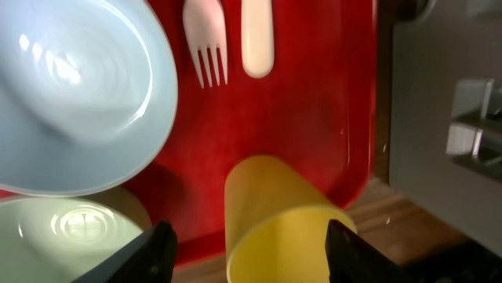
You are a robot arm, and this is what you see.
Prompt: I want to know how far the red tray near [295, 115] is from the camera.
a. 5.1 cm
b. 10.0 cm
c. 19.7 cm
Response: c.

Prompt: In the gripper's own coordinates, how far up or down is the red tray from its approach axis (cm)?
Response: up: 0.4 cm

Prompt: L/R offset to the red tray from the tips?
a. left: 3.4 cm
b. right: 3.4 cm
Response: b.

